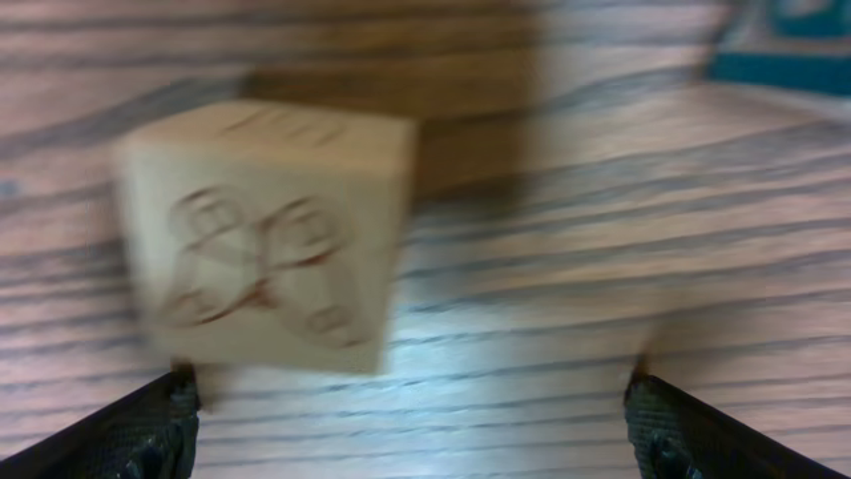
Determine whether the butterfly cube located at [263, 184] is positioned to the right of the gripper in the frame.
No.

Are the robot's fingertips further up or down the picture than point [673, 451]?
Up.

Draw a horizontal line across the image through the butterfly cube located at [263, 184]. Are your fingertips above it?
No.

